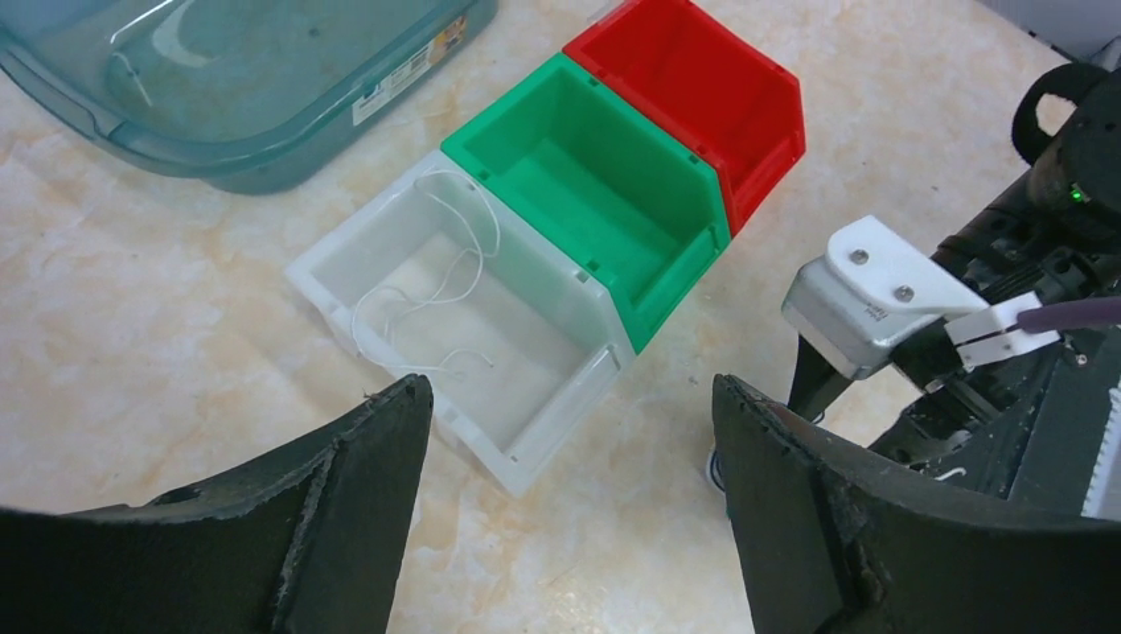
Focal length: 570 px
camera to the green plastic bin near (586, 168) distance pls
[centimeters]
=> I'd say 45.9 centimeters.
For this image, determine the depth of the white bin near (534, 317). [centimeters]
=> Somewhere near 40.8 centimeters.
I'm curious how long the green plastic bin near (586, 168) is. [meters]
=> Estimated 0.181 meters.
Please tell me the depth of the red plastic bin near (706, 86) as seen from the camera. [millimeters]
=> Looks like 474 millimeters.
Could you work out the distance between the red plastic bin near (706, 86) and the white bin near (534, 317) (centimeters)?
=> They're about 24.7 centimeters apart.
